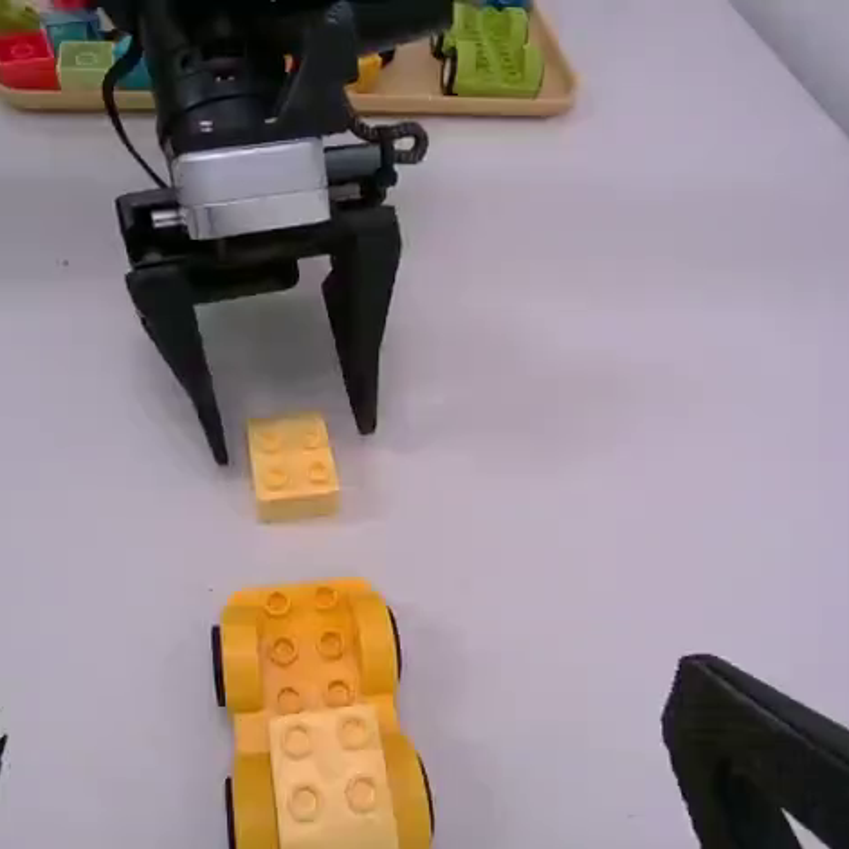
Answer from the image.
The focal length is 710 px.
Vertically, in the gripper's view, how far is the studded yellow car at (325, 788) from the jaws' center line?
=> Down 98 mm.
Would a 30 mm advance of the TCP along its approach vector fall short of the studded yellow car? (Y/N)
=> Y.
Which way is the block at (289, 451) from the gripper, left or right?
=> Left.
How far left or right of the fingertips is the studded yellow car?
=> Left 2 mm.
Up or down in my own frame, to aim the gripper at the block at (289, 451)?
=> Down.
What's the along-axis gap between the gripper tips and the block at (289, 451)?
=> 176 mm.
